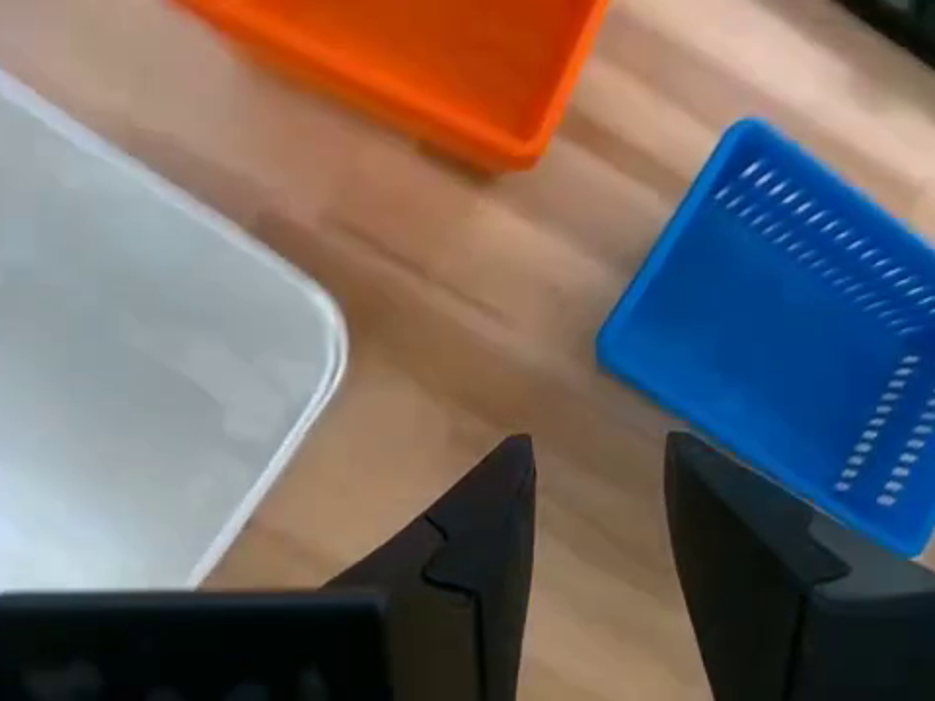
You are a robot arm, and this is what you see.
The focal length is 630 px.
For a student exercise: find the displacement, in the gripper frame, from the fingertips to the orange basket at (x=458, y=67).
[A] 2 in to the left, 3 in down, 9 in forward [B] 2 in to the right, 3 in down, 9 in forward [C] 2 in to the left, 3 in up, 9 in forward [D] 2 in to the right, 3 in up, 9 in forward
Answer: [C] 2 in to the left, 3 in up, 9 in forward
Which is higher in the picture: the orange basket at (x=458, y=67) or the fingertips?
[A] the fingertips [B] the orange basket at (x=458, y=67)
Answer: [B] the orange basket at (x=458, y=67)
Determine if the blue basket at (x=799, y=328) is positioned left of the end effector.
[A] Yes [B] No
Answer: [B] No
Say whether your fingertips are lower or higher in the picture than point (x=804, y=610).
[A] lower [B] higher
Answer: [B] higher
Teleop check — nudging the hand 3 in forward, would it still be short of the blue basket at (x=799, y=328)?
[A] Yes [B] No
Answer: [A] Yes
